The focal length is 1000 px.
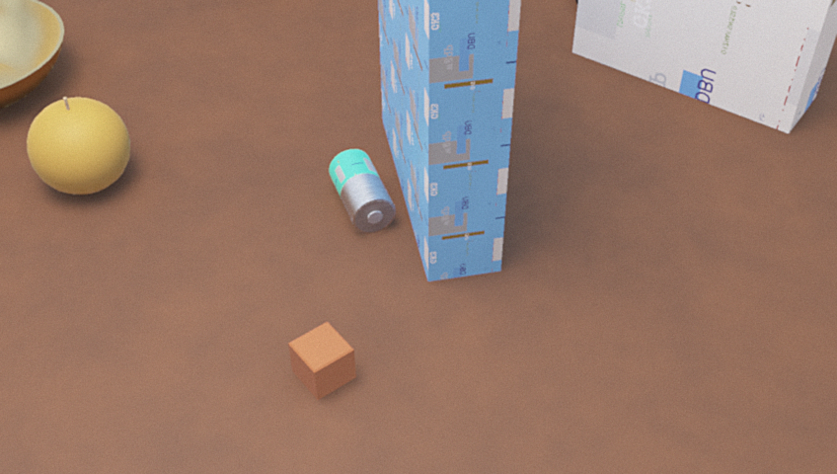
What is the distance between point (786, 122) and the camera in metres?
0.822

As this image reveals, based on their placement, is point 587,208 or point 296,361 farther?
point 587,208

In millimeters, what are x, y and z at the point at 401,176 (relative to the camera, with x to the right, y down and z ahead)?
(-13, -47, 772)

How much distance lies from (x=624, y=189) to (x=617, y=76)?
15.2 cm

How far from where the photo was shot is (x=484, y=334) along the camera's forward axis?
673 millimetres

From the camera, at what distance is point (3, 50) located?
2.977 ft

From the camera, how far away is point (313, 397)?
2.085 feet

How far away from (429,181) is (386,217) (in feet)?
0.335

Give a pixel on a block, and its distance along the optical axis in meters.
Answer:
(322, 360), 0.619 meters

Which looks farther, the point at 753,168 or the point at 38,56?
the point at 38,56

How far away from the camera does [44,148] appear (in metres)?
0.730

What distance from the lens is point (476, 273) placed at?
71.1 cm

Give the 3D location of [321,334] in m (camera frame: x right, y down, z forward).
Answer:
(-0.061, 0.061, 0.634)

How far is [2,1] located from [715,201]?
2.115ft

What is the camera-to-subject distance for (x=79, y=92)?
874mm

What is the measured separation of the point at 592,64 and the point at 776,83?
164 mm

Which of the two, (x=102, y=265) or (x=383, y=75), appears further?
(x=383, y=75)

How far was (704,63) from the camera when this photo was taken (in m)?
0.836
